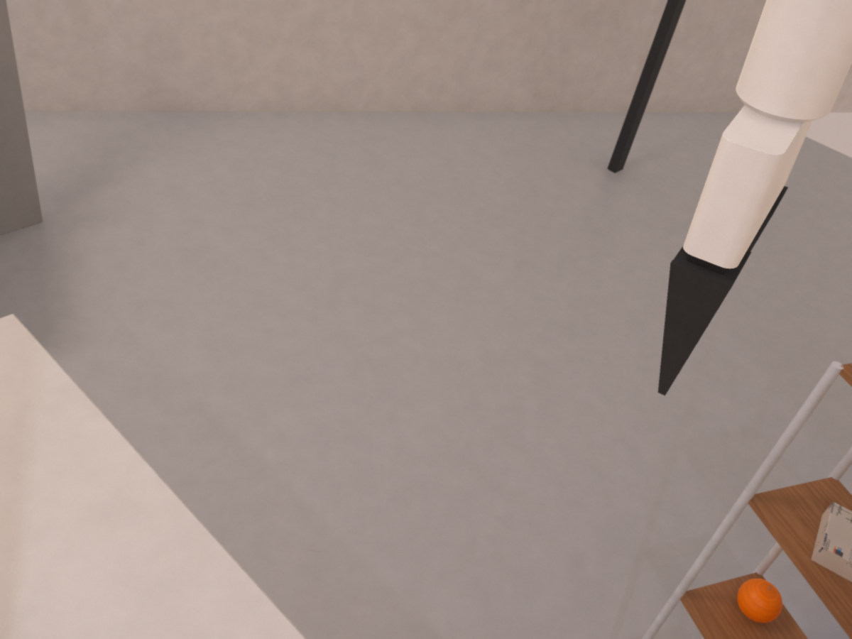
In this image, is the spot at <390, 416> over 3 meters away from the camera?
No.
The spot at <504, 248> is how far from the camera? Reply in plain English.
The camera is 2.7 meters from the spot at <504, 248>.
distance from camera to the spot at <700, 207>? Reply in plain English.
0.4 meters from the camera.
